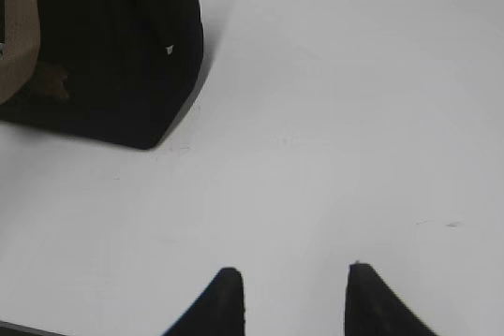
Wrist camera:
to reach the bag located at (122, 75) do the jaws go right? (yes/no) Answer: no
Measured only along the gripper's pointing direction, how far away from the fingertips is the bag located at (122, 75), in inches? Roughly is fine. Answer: Projected onto the approach axis, the distance from the fingertips to the bag located at (122, 75) comes to 11in.
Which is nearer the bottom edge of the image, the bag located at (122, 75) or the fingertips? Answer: The fingertips are closer to the bottom edge than the bag located at (122, 75).
